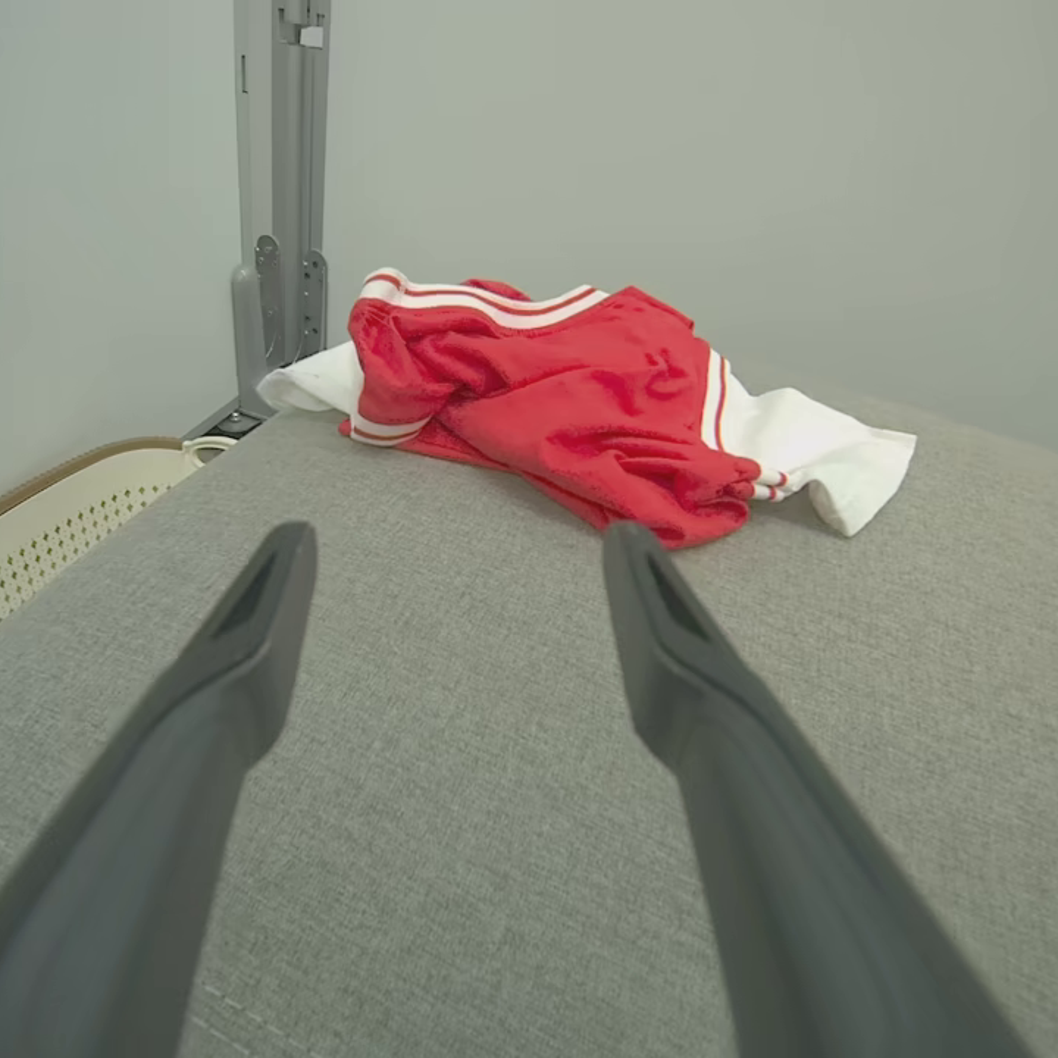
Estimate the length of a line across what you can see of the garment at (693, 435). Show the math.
True size ~ 26.1 cm
Endpoints: (351, 313), (883, 503)
Size in the image = sqrt((883 - 351)**2 + (503 - 313)**2) = 565 px
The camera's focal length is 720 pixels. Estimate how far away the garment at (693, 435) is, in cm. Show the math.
Depth = focal length * true size / size in the image = 720 * 26.1 / 565 = 33.3 cm
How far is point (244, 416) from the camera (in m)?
0.949
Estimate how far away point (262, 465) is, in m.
0.348
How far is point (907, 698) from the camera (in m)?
0.250
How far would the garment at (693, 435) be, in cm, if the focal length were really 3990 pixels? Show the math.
Depth = focal length * true size / size in the image = 3990 * 26.1 / 565 = 184.3 cm
